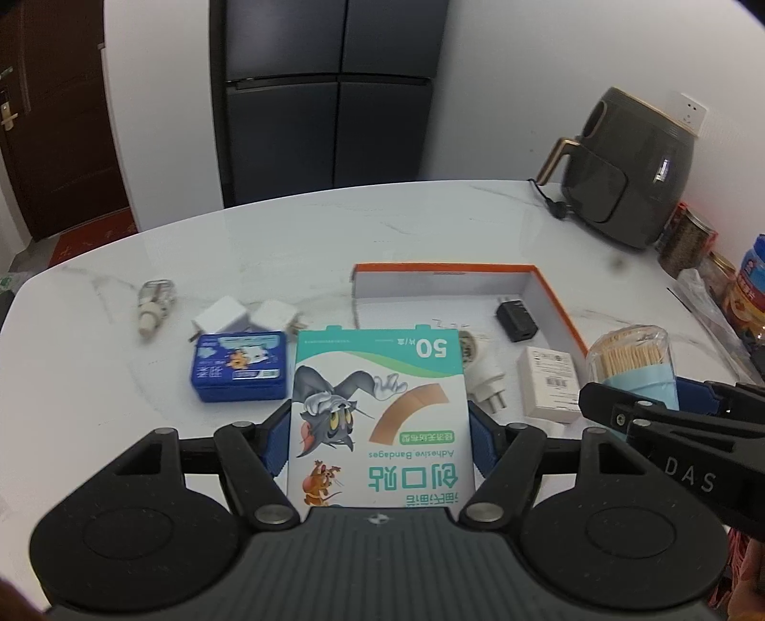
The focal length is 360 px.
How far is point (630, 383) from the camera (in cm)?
14.0
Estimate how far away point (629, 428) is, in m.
0.103
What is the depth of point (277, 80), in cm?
96.5
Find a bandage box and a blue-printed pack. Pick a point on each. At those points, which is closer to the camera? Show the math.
Bandage box: pixel (378, 425), depth ≈ 12.6 cm
Blue-printed pack: pixel (234, 365), depth ≈ 29.4 cm
Comparison: 12.6 < 29.4
Closer to the camera: bandage box
